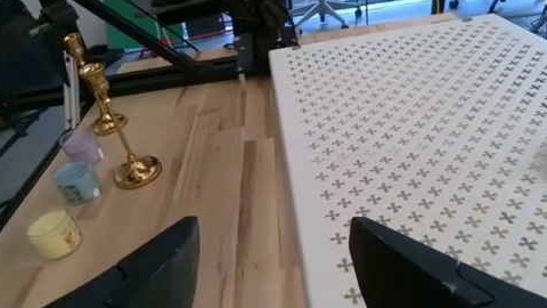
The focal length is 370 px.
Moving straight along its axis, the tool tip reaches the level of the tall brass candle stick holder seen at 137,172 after 0.378 metres.
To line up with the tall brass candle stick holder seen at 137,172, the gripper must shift left.
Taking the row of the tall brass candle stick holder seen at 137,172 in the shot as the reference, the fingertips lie below it.
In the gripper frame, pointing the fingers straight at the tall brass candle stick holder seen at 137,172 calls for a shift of 0.162 metres left and 0.131 metres down.
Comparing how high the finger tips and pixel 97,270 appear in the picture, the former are higher.
